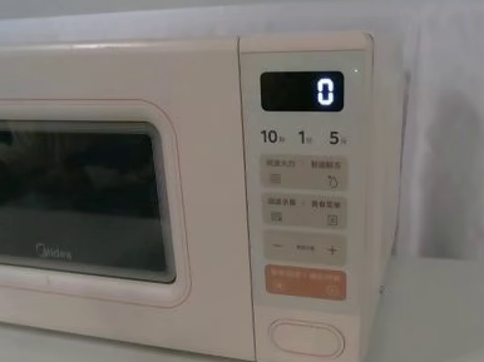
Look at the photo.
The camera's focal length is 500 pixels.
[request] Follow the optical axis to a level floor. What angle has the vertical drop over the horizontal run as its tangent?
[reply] 15°
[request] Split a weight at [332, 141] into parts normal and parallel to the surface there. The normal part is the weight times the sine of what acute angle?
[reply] 0°
